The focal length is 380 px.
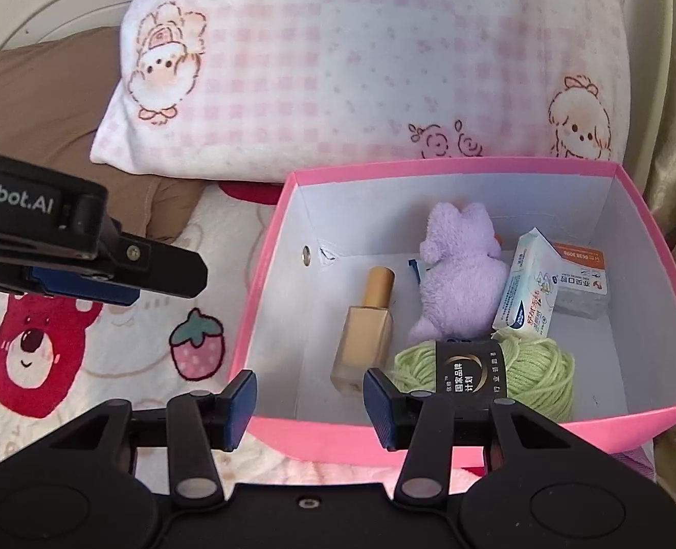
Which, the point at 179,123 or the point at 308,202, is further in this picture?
the point at 179,123

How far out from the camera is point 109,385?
1.064 ft

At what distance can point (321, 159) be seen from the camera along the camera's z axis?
0.390 m

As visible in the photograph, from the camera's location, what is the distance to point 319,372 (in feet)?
0.997

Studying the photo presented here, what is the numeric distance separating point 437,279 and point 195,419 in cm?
21.3

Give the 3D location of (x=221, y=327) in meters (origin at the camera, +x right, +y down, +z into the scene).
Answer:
(-0.111, 0.050, 0.347)

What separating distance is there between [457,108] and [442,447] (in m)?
0.361

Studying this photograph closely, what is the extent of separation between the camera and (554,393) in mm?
185

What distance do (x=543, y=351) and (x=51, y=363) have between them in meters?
0.493

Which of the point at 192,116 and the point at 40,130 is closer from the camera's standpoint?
the point at 192,116

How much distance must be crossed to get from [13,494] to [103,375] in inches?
14.12

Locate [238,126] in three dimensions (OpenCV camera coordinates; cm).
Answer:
(-10.2, -15.7, 36.8)

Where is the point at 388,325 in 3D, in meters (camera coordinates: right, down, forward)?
(0.040, 0.039, 0.292)

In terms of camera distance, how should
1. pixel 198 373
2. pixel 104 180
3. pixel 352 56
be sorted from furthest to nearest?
pixel 104 180
pixel 352 56
pixel 198 373

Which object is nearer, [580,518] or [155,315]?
[580,518]

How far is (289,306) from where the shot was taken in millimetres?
287

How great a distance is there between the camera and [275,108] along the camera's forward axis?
0.367m

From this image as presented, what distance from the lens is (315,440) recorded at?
201mm

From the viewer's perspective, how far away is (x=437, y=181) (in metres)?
0.292

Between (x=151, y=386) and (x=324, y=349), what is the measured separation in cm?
17.0

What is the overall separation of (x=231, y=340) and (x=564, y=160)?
32.6 cm

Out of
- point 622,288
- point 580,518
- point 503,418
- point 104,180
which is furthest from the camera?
point 104,180

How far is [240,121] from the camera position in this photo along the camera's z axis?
0.367 metres
